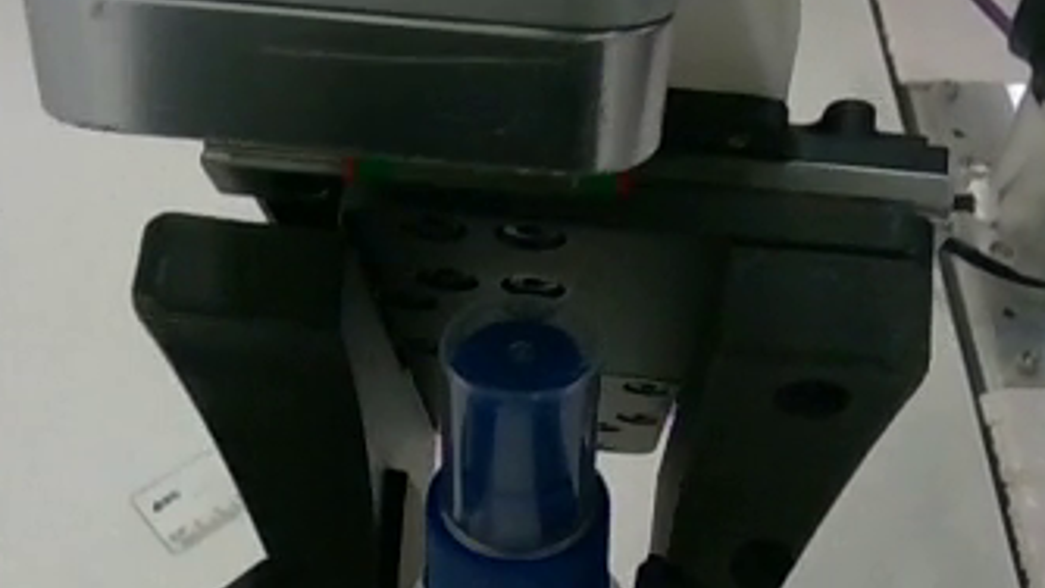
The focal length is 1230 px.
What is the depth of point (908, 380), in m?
0.129
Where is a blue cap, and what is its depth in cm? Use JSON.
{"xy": [520, 498], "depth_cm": 13.9}
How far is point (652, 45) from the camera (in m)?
0.084
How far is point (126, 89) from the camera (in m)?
0.086
